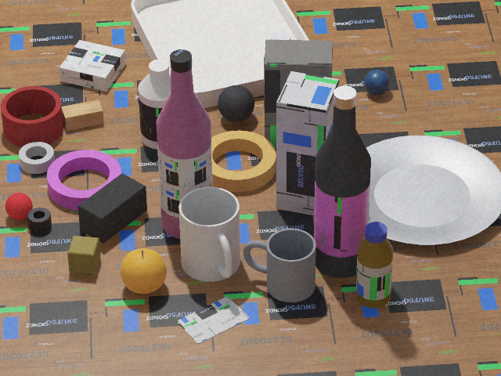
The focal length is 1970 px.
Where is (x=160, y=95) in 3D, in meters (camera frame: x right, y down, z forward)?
(-0.133, -0.137, 2.932)

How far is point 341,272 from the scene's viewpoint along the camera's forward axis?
276.7 cm

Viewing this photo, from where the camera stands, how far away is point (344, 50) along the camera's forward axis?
3.180 m

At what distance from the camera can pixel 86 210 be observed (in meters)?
2.817

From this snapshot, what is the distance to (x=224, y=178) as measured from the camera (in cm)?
290.4

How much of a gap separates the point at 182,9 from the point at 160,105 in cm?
37.2

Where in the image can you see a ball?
[18,206]

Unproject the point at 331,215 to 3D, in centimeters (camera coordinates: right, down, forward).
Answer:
(11.1, 3.8, 270.2)

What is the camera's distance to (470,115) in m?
3.049

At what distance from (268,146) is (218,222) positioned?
203 millimetres

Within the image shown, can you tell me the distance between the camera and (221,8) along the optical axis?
128.61 inches

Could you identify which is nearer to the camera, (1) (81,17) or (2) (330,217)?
(2) (330,217)

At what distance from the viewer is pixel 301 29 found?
3170 mm

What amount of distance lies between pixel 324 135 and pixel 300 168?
0.254 feet

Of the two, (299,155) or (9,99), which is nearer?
(299,155)

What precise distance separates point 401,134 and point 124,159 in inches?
16.71

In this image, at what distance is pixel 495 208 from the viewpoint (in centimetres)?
286.0

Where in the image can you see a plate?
[432, 189]

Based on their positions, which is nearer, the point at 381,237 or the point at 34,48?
the point at 381,237
